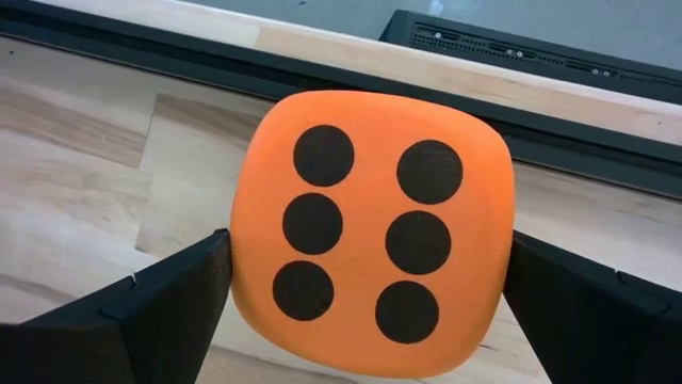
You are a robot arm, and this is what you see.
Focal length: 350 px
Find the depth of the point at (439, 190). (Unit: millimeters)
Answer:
The depth is 94 millimeters.
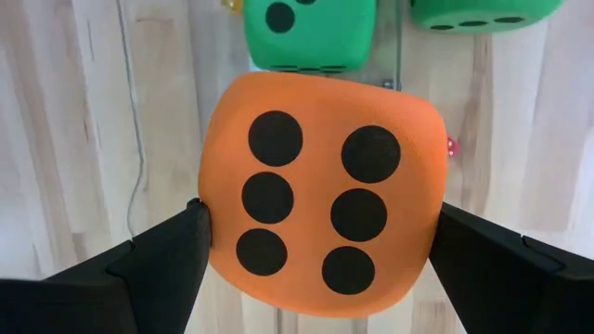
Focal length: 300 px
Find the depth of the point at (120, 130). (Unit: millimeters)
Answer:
The depth is 285 millimeters.
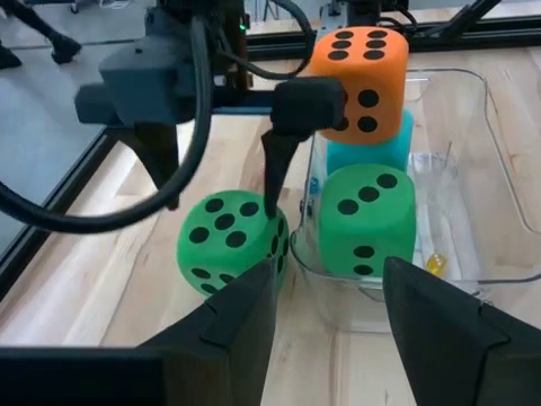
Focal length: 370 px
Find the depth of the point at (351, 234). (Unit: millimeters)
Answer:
The depth is 278 millimeters.
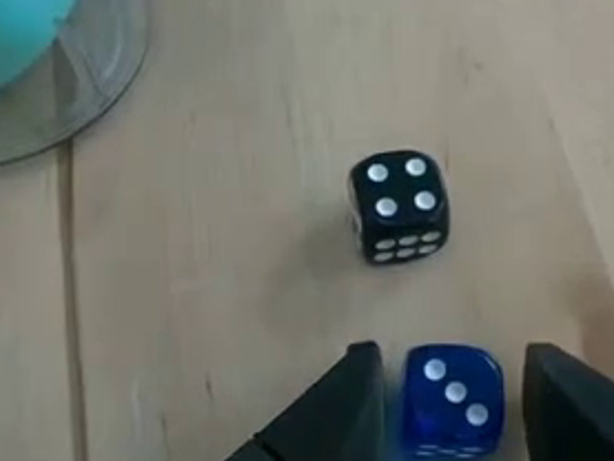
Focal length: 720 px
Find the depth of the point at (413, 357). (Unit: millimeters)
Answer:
The depth is 102 millimeters.
